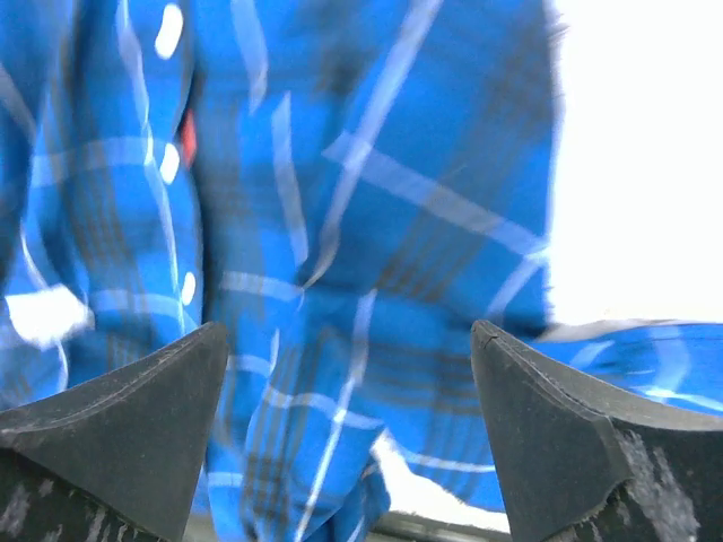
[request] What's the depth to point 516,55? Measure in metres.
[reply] 0.179
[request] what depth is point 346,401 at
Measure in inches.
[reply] 10.4
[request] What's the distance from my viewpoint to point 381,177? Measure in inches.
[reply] 8.1
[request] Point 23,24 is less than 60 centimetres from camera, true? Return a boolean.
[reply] True
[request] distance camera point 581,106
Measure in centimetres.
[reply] 21.1
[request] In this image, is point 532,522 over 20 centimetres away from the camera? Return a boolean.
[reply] False
